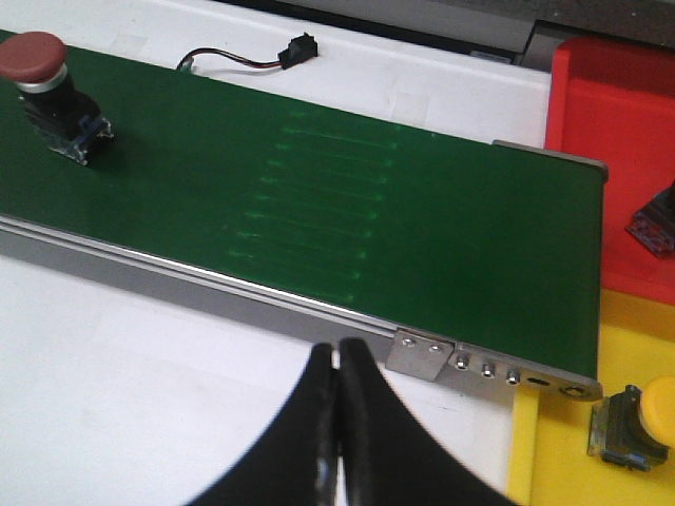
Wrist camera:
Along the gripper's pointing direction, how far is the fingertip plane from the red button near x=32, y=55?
About 198 millimetres.
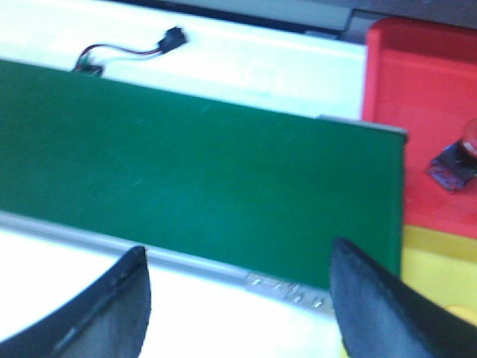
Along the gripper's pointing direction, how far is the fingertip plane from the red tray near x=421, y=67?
About 361 millimetres.
